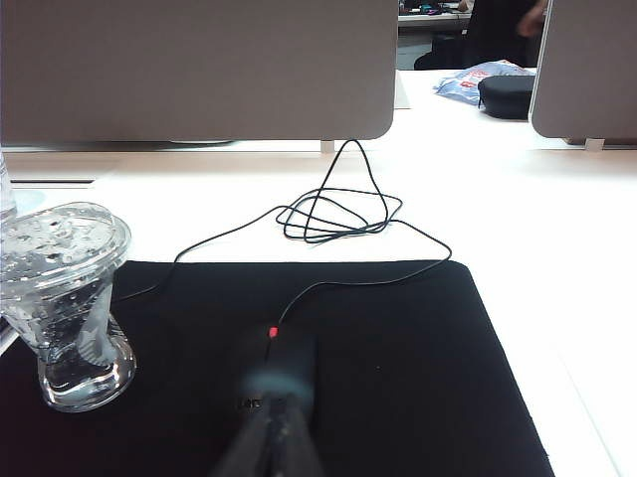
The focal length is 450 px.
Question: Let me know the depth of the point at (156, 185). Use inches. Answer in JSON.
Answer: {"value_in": 24.4}

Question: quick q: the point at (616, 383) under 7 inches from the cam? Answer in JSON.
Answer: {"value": false}

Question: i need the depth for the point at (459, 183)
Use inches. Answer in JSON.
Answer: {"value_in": 23.3}

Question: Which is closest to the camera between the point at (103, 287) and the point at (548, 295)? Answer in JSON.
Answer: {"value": "point at (103, 287)"}

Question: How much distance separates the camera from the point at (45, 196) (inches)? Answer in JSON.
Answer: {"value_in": 23.7}

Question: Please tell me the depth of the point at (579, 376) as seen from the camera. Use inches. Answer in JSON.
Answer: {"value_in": 11.8}

